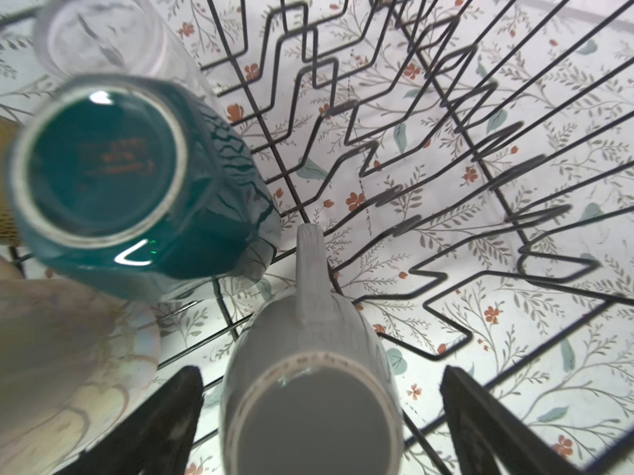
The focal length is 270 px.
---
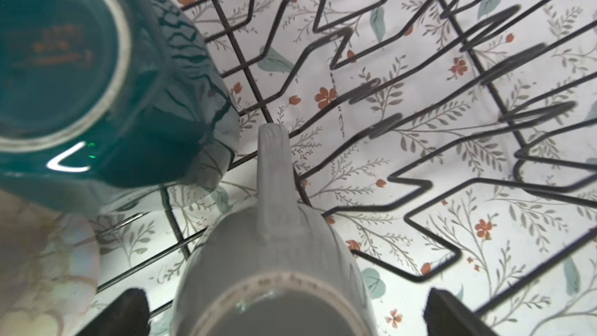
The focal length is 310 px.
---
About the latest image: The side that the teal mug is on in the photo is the left.
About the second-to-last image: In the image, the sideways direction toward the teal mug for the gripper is left.
